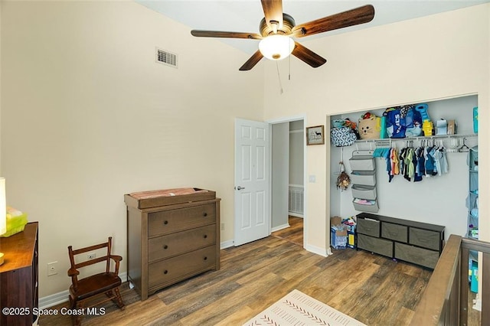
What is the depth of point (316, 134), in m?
3.656
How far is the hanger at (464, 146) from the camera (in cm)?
315.0
